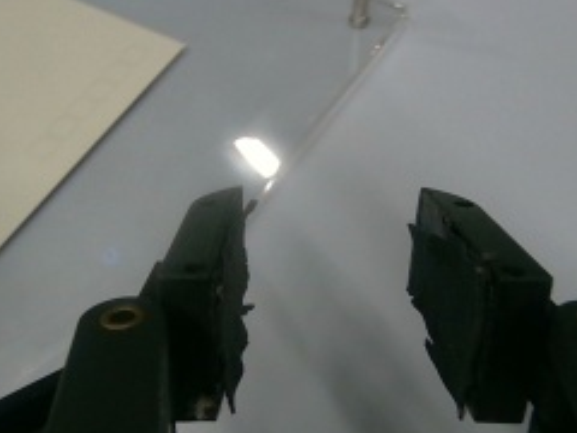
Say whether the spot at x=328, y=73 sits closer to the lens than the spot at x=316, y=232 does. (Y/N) N
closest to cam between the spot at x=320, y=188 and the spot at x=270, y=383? the spot at x=270, y=383
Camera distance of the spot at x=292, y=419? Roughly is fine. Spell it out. fourteen centimetres
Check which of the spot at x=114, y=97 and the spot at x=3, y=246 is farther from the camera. the spot at x=114, y=97
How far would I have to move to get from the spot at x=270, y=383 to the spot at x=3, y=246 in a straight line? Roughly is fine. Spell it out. ten centimetres
